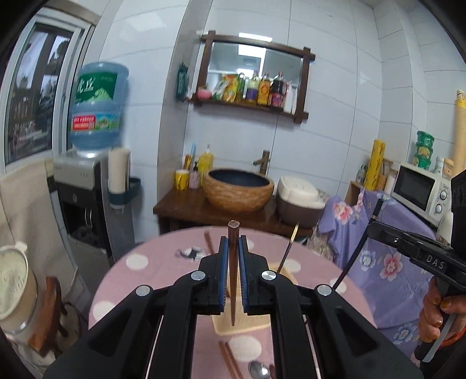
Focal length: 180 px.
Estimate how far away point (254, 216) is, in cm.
85.9
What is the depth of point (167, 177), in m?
0.940
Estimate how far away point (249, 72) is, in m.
0.947
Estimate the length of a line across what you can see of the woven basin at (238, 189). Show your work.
Actual span: about 34.5 cm
Opposite edges: (202, 187), (271, 195)
Span in pixels = sqrt((271 - 202)^2 + (195 - 187)^2) = 69 px
